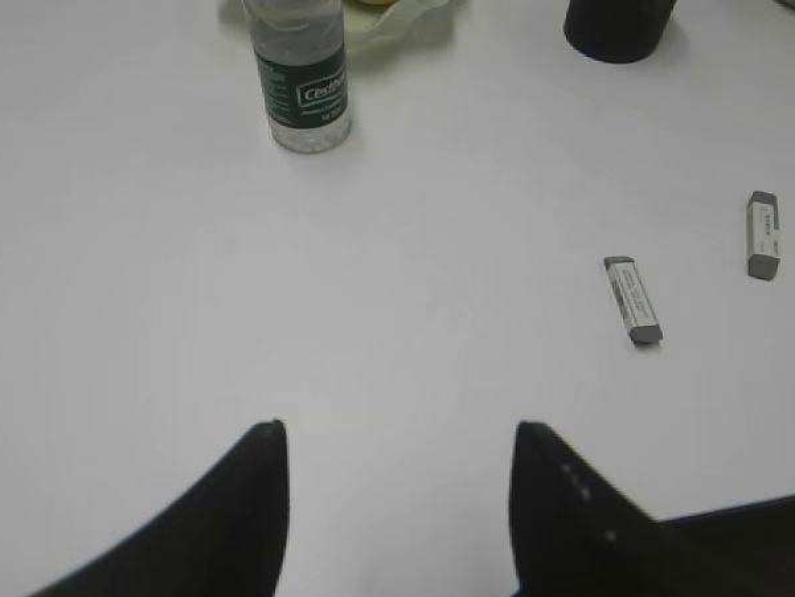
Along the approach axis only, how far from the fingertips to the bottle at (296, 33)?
Still 0.318 m.
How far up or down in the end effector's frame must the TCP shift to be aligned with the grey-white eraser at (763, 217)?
Move the gripper 0.031 m down.
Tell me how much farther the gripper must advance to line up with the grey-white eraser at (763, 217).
Close to 0.318 m.
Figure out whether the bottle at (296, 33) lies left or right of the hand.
Should be left.
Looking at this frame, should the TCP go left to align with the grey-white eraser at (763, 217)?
nope
